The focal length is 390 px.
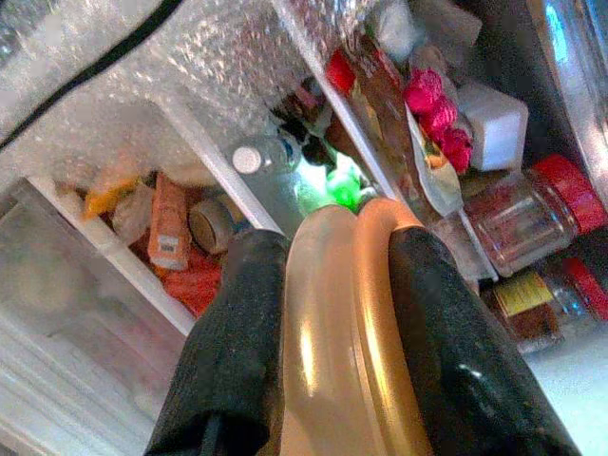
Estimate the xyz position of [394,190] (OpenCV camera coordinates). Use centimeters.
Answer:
(7.9, -3.0, 34.9)

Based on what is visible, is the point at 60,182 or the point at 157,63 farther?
the point at 60,182

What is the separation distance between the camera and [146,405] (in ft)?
2.319

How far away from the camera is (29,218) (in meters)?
0.510

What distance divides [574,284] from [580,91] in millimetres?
244

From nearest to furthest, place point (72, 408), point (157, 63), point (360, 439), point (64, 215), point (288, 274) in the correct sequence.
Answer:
point (360, 439) → point (288, 274) → point (157, 63) → point (64, 215) → point (72, 408)

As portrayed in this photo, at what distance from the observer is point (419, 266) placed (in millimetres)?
75

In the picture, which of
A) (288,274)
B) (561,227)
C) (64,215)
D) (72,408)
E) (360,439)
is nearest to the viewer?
(360,439)

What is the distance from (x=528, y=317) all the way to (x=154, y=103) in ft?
1.567

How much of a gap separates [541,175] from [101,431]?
0.772 metres

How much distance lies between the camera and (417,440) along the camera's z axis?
62mm

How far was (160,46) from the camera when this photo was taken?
25.5 cm

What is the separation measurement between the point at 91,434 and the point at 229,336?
759 mm

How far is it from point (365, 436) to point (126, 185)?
0.504 m

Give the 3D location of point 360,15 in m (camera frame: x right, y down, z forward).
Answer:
(0.042, -0.167, 0.307)

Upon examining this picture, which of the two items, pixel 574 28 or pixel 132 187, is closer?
pixel 574 28

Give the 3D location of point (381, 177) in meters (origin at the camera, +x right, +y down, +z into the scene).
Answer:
(0.066, -0.042, 0.346)

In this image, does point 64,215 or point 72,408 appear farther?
point 72,408

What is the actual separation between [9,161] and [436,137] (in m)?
0.376

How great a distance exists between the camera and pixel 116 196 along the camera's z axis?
514mm

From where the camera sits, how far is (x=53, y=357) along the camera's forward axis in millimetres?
636

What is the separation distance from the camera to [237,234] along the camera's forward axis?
600mm

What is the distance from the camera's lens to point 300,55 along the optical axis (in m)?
0.317
